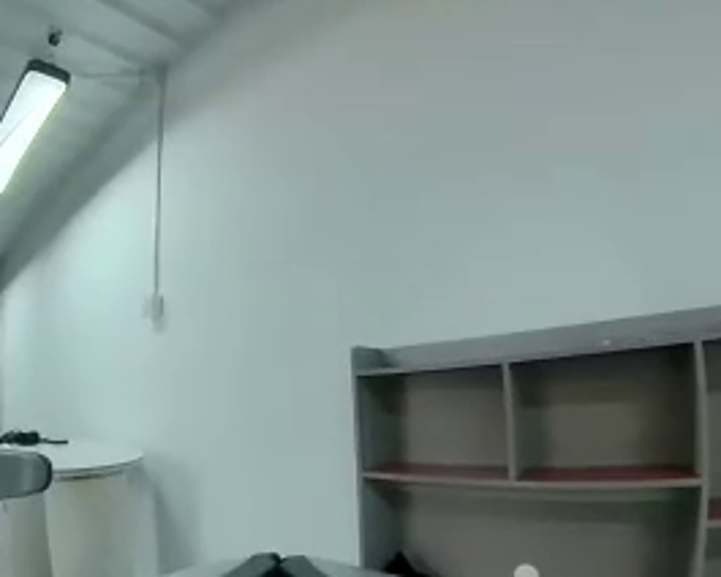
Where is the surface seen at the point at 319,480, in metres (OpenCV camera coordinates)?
(-0.097, 0.496, 0.984)

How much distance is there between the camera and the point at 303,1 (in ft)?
4.446

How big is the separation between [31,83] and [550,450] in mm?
2081

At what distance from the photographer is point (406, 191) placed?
1.008 meters

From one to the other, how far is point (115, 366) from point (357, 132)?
1.431m

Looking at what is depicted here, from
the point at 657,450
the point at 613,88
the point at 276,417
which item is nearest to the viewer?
the point at 657,450

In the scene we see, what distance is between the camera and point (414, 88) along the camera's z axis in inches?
41.14

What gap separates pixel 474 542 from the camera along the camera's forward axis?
29.80 inches

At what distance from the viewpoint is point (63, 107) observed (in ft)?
6.192

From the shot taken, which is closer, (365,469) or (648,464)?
(648,464)

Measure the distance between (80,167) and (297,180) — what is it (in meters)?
1.975

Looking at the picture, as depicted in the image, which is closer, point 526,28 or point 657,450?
point 657,450

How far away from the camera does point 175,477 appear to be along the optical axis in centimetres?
128.2

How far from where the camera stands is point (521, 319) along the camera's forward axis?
0.818m

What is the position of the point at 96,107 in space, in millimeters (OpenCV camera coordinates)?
(-1426, -1077, 1974)

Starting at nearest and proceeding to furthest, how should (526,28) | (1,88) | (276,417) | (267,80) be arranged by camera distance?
(526,28) → (276,417) → (267,80) → (1,88)

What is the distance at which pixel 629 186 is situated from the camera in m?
0.752

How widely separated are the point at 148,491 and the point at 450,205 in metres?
1.495

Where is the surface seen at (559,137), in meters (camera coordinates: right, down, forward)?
(0.417, -0.321, 0.838)

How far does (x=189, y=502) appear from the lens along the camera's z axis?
1.228 meters

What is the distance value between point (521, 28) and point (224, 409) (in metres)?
1.326

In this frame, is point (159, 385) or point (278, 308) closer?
point (278, 308)

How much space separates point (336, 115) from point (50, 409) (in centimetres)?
237.6
